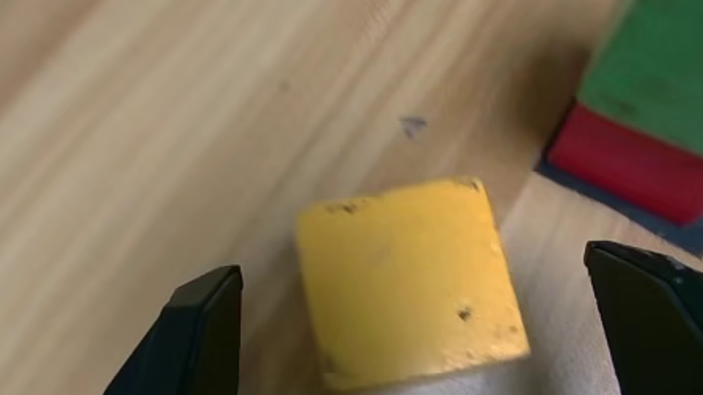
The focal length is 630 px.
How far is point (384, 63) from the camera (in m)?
0.18
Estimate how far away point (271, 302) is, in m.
0.16
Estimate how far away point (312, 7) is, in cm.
19.0
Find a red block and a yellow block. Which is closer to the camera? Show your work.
Red block: at (677, 184), depth ~ 14.9 cm
Yellow block: at (404, 266), depth ~ 12.6 cm
Depths: 12.6 < 14.9
Answer: yellow block
